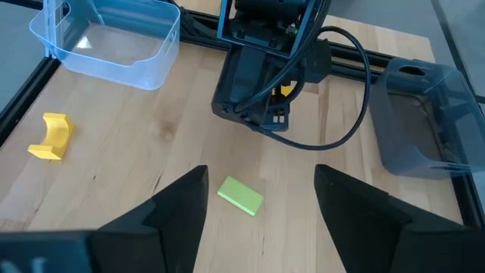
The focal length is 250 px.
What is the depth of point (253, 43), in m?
0.231
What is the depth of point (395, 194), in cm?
39.7
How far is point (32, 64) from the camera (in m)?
0.428
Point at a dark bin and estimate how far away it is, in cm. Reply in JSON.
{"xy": [424, 114], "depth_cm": 48.3}
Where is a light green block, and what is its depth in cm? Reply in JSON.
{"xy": [241, 196], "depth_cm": 35.1}
